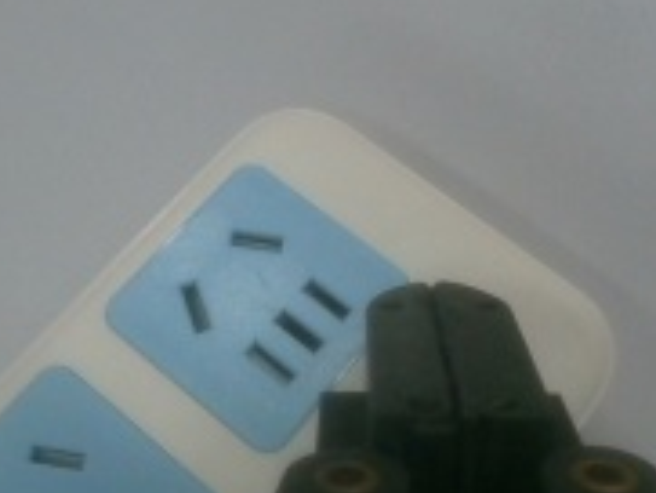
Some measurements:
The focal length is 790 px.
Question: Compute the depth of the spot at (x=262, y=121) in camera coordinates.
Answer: Roughly 0.132 m

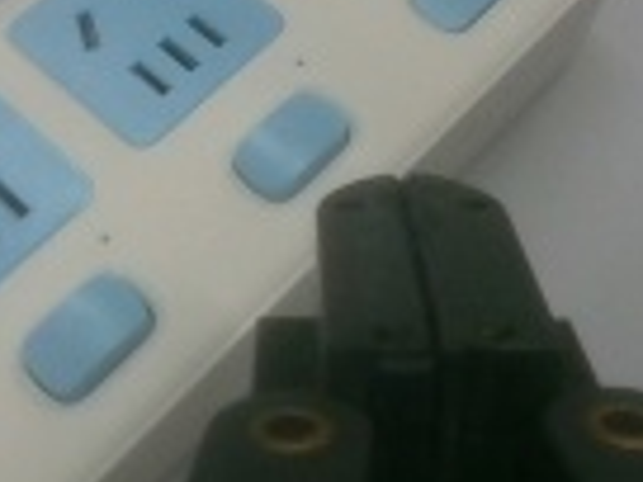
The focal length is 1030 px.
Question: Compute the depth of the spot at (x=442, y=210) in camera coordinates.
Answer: Roughly 0.112 m

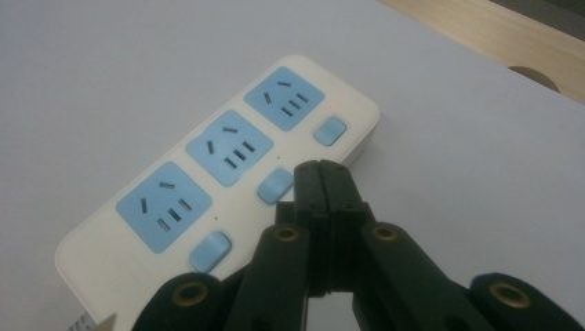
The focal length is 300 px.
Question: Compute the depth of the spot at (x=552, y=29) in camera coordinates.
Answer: Roughly 0.273 m

